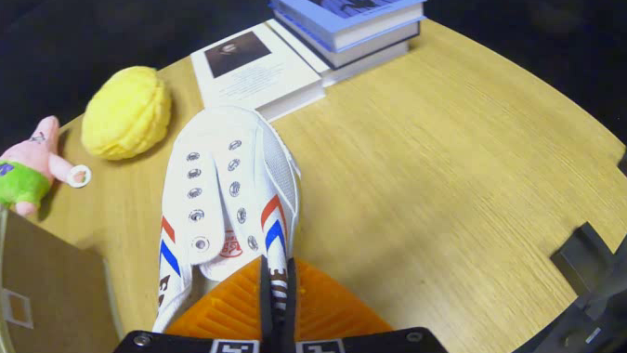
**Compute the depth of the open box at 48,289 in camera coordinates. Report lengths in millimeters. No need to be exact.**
173

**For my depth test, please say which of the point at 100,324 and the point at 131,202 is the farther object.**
point at 131,202

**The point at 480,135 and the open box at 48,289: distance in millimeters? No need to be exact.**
464

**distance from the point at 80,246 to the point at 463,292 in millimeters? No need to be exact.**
435

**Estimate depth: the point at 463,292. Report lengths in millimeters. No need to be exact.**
211

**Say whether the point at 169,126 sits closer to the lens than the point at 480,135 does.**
No.

